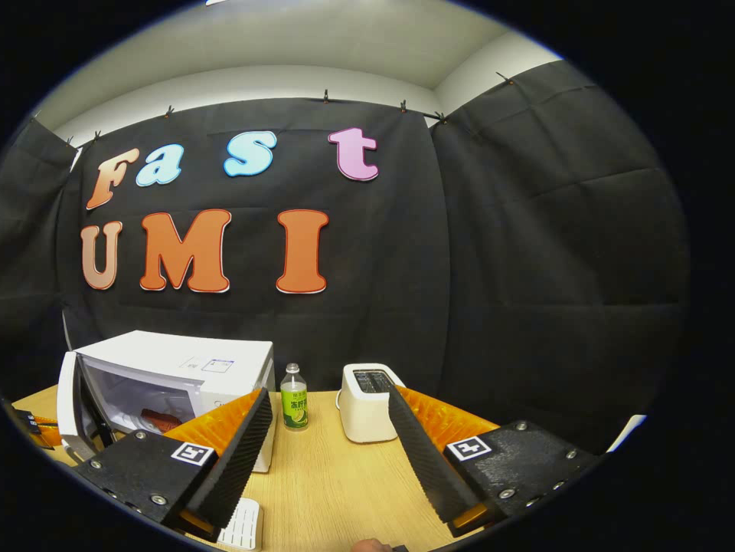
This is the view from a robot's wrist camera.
Depth estimate for the point located at column 162, row 420, please. Answer in a sentence.
Answer: The scene depth at the point located at column 162, row 420 is 31.1 centimetres.
Taking depth into account, what's the distance between the point located at column 162, row 420 and the white toaster located at column 369, row 402? Answer in a sentence.
Answer: From the point located at column 162, row 420 to the white toaster located at column 369, row 402 it is 47.2 centimetres.
With the white toaster located at column 369, row 402 as zero, what's the depth of pixel column 346, row 369? Answer in a sentence.
Answer: Along the optical axis, pixel column 346, row 369 is offset behind the white toaster located at column 369, row 402 by 15.7 centimetres.
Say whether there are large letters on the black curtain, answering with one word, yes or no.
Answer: Yes
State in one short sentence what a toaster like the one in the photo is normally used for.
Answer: It is used for browning slices of bread.
I'd like the distance from the camera to pixel column 466, row 202. Answer in a sentence.
Answer: The distance from the camera to pixel column 466, row 202 comes out to 89.8 centimetres.
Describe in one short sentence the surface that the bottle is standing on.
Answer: The bottle is standing on a light wooden tabletop.
